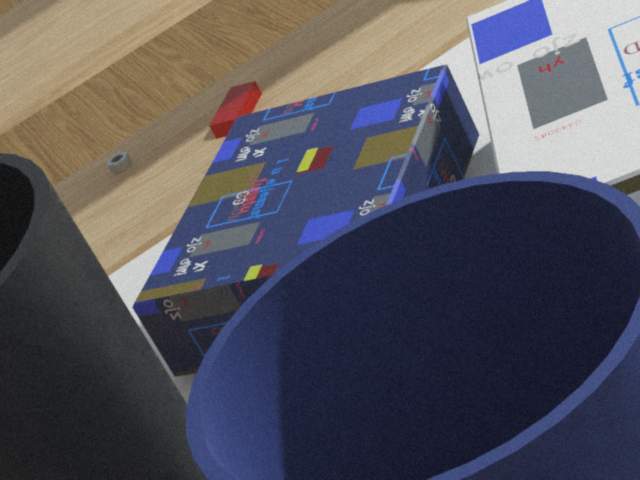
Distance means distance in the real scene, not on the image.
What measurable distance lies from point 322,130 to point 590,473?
23.7 cm

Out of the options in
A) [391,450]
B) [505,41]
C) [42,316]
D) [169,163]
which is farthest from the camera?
[169,163]

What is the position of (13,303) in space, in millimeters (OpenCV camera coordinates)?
(-53, 11, 296)

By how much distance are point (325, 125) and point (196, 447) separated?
0.683 ft

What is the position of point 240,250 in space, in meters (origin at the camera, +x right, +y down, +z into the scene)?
(-0.021, 0.003, 0.453)

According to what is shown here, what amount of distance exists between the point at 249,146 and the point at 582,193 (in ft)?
0.668

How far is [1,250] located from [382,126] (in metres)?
0.147

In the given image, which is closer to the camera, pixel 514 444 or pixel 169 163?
pixel 514 444

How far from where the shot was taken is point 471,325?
0.347 meters

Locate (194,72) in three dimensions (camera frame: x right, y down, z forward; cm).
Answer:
(-19.4, -25.9, 265.4)

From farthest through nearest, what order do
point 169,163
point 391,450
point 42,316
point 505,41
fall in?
point 169,163, point 505,41, point 391,450, point 42,316

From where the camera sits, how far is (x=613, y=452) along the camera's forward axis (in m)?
0.267

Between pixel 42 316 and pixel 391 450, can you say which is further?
pixel 391 450

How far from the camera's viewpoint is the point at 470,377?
35.4 centimetres

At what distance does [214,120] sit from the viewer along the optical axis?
155.1 centimetres

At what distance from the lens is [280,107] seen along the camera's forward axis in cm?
51.4

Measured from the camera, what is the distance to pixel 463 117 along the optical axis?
49.4cm

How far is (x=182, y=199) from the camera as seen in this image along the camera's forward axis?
58.43 inches

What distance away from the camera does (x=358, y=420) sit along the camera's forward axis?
0.348 metres

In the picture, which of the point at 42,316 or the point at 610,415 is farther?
the point at 42,316

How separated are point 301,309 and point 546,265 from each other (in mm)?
48

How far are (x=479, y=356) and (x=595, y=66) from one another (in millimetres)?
107

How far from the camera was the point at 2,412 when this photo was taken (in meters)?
0.295
